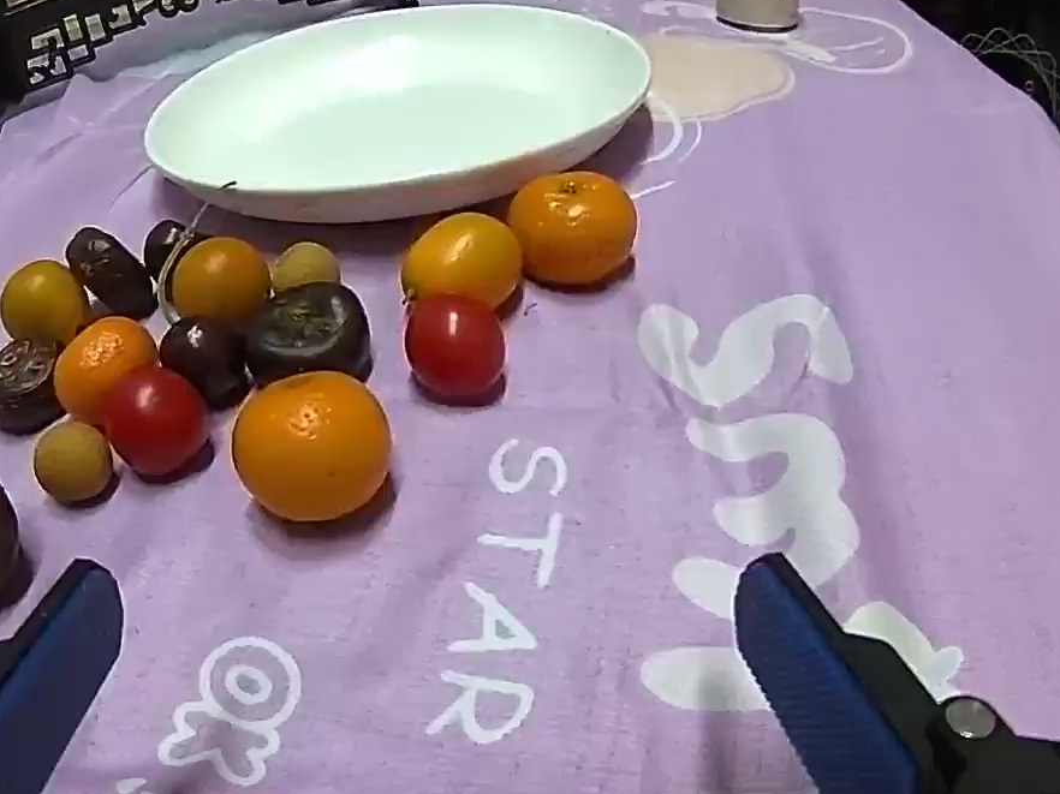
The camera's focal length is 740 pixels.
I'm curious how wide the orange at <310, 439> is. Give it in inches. Probably around 1.6 inches.
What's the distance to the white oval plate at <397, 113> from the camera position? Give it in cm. The depth is 39.0 centimeters.
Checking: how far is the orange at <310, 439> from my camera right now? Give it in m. The depth is 0.175 meters.
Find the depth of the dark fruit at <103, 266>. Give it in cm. Roughly 26.0 centimeters.
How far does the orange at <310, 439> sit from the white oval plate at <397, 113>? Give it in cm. 26.3 centimeters or so.
